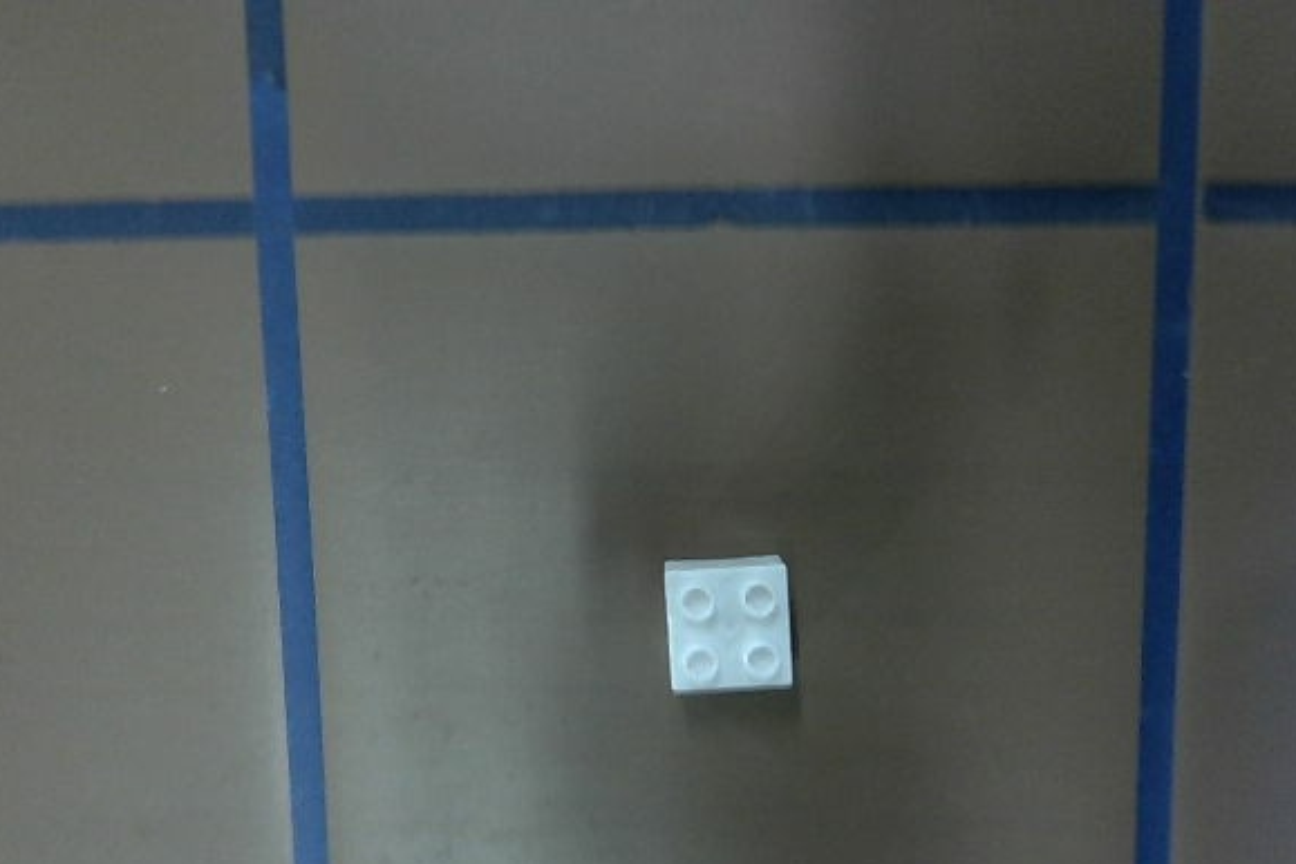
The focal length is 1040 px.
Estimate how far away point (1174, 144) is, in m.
0.252
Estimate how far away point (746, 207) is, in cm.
25.5
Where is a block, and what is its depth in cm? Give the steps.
Location: (726, 605)
Edges: (725, 560), (731, 689)
Apparent span = √((731 − 725)² + (689 − 560)²) = 129 px
Physical span ≈ 3.3 cm
Depth = focal length × physical span / apparent span = 1040 × 3.3 / 129 = 26.6 cm
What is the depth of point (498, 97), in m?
0.254
